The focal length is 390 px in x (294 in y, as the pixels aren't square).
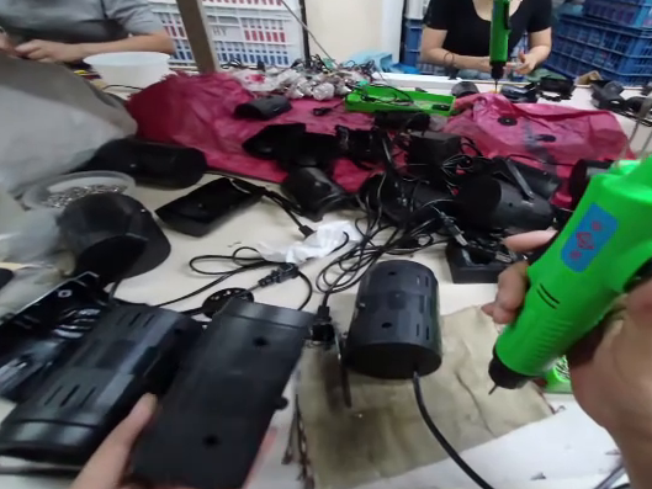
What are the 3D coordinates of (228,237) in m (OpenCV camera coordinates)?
(-0.113, -0.015, 0.515)

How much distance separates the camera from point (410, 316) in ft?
1.020

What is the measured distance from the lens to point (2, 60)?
0.506m

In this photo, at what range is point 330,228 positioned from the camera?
45.7cm

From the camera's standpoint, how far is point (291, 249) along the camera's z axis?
42.9 cm

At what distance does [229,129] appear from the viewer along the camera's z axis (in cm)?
76.6

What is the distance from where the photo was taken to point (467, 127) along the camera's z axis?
0.668m

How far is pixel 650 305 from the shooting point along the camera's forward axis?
12.7 centimetres

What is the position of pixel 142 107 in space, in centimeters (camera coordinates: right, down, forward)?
(-30.0, -30.5, 68.5)

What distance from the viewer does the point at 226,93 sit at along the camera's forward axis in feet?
2.724

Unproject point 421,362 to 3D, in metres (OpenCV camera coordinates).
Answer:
(0.077, 0.120, 0.318)

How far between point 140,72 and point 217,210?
27.52 inches

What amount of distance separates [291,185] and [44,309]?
0.310 metres

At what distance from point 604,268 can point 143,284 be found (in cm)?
43.1

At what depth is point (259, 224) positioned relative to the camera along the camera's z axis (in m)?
0.531
